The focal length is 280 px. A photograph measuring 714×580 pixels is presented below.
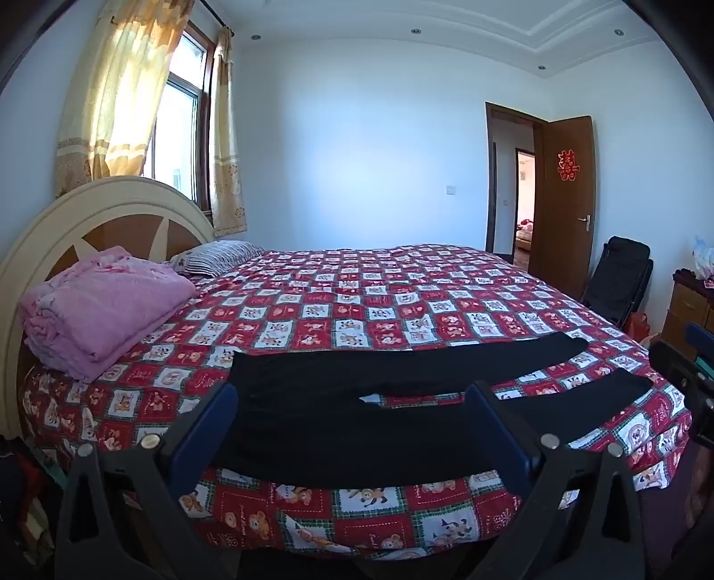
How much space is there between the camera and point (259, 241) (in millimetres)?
2513

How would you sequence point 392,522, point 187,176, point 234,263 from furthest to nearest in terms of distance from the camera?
point 187,176
point 234,263
point 392,522

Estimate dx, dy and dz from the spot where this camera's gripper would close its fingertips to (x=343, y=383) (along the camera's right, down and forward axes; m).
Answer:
(-0.009, 0.106, 0.339)

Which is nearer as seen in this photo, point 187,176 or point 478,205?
point 187,176

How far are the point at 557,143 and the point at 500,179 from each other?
1.81m

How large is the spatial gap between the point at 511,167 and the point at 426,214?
2.68 m

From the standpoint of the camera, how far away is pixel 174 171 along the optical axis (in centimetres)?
139.7

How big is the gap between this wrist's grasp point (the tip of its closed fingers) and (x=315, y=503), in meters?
0.27

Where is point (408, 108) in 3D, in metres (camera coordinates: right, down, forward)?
(0.570, -1.856, 2.055)

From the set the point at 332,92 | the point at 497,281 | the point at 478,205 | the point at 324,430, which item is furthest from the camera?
the point at 478,205

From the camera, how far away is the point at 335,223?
2482 mm

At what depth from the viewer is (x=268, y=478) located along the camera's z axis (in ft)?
0.96

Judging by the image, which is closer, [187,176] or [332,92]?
[187,176]

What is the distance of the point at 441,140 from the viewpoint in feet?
7.14

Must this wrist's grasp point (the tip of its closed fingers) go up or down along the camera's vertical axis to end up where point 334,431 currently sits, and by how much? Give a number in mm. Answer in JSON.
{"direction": "down", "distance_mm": 147}

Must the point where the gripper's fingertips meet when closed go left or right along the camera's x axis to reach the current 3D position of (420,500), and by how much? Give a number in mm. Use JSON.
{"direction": "right", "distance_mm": 90}

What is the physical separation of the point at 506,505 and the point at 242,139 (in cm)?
289.7

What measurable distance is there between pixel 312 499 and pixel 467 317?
0.62 m

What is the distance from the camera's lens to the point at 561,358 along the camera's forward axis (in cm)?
49.3

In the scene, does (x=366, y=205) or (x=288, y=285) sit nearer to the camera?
(x=288, y=285)

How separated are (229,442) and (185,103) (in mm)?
2143

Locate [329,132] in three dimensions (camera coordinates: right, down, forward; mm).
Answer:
(-176, -1576, 2153)

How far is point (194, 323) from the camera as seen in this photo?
0.71 m

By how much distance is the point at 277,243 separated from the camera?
8.297 ft

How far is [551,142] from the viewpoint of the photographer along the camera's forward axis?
196.1cm

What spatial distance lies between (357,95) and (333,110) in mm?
282

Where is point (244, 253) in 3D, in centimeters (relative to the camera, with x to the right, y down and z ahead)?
(-59.9, -29.0, 147.1)
